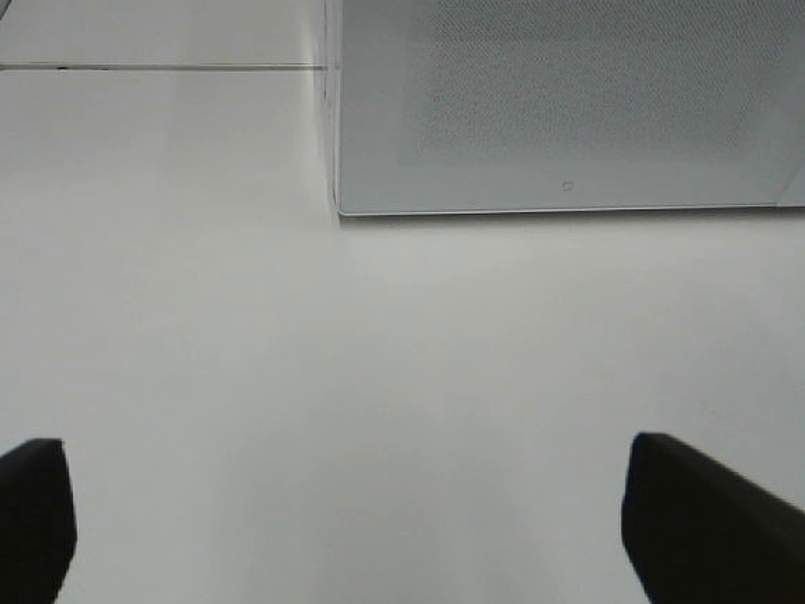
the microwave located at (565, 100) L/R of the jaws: Right
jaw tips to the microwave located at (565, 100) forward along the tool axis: 15 in
